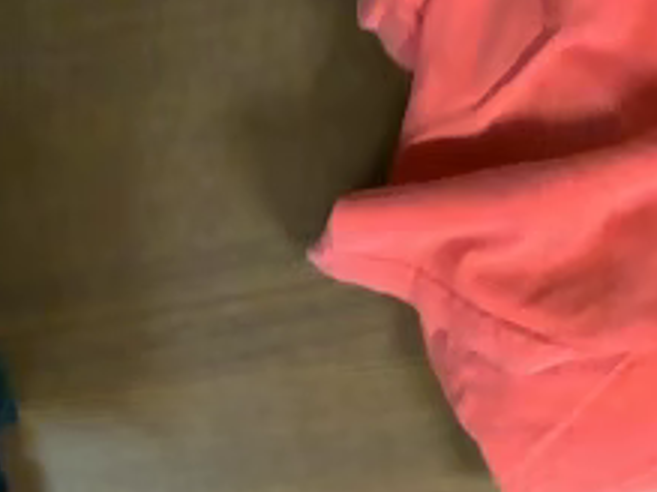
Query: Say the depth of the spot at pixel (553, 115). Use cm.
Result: 32.4
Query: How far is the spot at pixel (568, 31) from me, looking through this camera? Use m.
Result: 0.324
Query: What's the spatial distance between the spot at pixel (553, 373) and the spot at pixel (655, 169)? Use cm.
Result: 7.7
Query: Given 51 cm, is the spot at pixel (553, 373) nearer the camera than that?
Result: yes
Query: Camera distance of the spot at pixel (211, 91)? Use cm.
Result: 34.0
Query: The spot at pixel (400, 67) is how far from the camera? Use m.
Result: 0.334
